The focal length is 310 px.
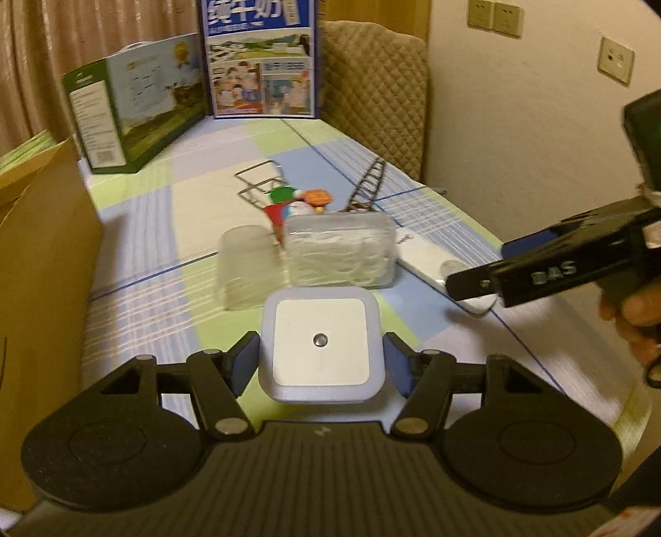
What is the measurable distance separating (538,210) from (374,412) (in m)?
0.74

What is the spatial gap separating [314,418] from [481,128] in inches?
33.07

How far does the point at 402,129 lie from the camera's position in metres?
0.78

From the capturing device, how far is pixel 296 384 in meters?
0.14

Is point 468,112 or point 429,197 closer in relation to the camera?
point 429,197

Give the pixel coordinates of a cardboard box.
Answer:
(46, 256)

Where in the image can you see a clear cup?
(248,269)

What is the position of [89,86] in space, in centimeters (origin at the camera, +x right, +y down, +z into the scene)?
(-35.5, -26.8, 30.7)

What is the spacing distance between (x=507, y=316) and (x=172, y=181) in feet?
1.45

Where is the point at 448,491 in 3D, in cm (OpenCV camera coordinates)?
(2.2, 4.0, 4.0)

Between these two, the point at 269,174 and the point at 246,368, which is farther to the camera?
the point at 269,174

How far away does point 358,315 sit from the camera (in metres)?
0.16

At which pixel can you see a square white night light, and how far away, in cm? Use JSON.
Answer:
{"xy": [320, 345], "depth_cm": 14.9}

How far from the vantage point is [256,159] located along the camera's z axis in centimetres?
42.9

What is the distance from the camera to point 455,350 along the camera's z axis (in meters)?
0.21

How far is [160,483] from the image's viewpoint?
0.04 meters

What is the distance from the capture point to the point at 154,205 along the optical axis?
0.35m

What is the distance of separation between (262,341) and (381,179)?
0.30 metres

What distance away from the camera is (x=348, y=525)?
35 mm

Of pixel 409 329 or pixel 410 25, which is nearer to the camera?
pixel 409 329

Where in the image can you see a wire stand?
(260, 184)
